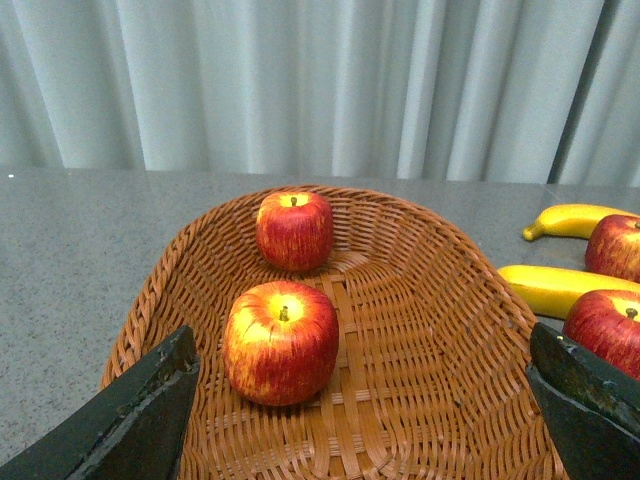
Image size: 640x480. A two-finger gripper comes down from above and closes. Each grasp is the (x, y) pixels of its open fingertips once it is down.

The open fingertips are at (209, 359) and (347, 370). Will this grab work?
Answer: Yes

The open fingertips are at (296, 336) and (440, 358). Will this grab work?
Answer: No

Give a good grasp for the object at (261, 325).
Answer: [[205, 348], [353, 340]]

